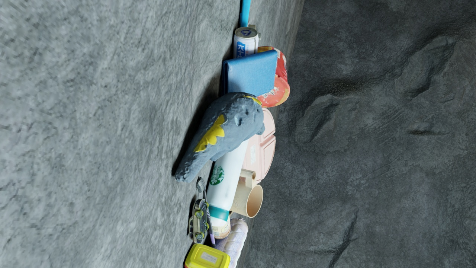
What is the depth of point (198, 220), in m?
0.67
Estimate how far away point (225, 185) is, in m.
0.76
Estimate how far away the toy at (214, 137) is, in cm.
65.9
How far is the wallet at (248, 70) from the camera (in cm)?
73.2
